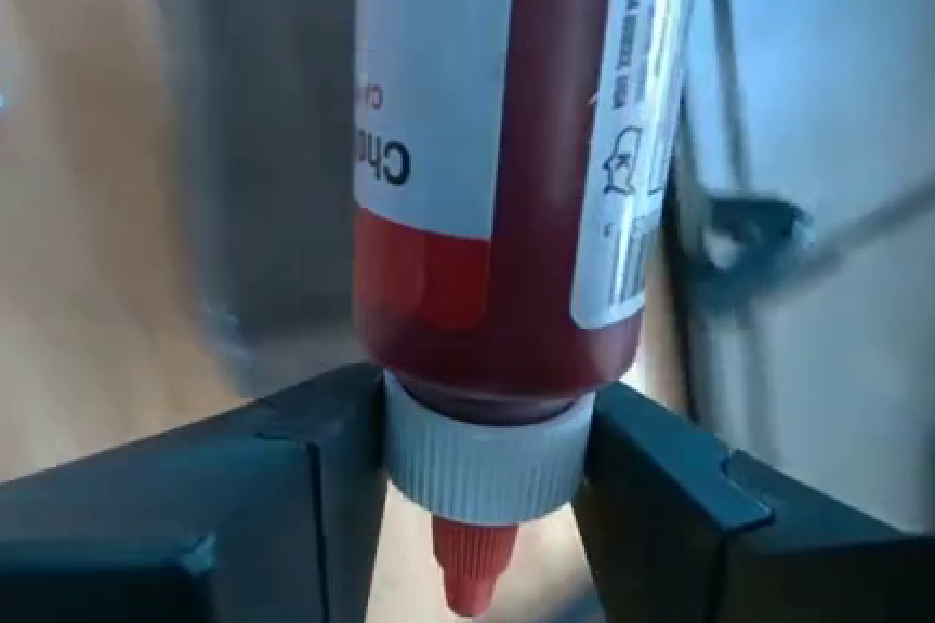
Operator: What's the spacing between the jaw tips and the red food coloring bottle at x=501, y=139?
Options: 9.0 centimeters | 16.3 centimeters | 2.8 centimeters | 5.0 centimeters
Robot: 5.0 centimeters
